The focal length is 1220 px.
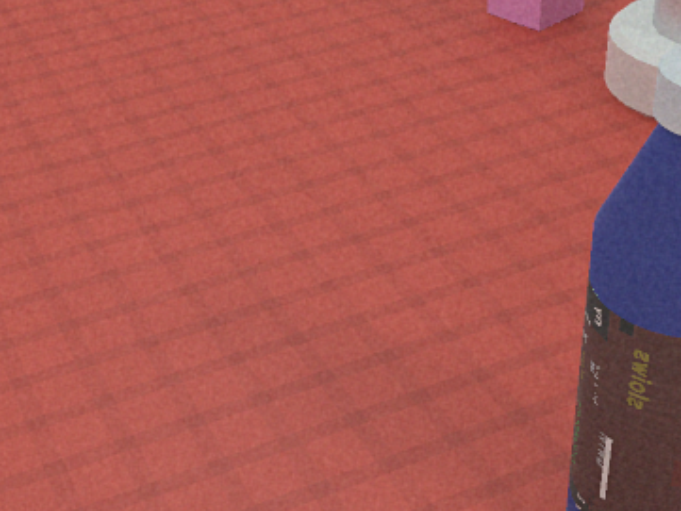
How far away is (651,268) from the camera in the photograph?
321 millimetres

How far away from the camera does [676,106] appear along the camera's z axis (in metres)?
0.307

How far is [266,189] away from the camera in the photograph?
584 mm

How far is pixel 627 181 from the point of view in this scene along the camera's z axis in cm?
33.0

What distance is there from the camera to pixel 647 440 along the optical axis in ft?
1.146

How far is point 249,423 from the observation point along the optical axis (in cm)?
44.8

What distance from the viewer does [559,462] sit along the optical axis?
1.396ft
